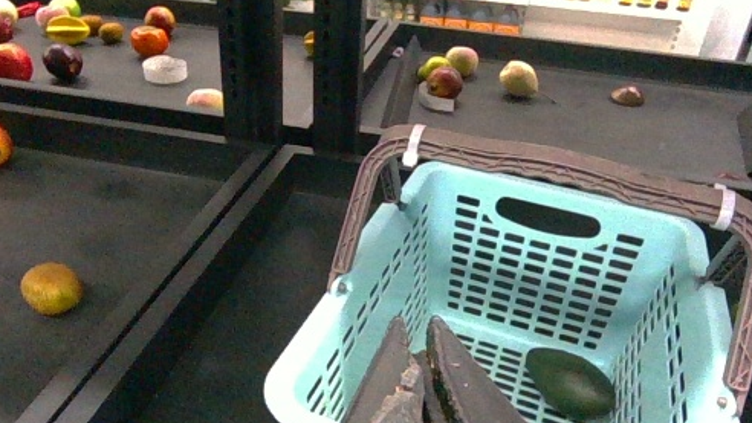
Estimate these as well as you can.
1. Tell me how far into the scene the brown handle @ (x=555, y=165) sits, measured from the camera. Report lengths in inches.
It's about 16.6 in away.
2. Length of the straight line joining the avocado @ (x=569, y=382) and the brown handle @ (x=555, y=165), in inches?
Around 10.4 in, point to point.
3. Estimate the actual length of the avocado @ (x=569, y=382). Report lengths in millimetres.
About 93 mm, I think.
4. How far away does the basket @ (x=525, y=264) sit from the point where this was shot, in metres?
About 0.657 m.
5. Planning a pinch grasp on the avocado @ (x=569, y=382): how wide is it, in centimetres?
The avocado @ (x=569, y=382): about 5.7 cm.
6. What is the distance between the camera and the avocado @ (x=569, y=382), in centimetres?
Around 58.5 cm.
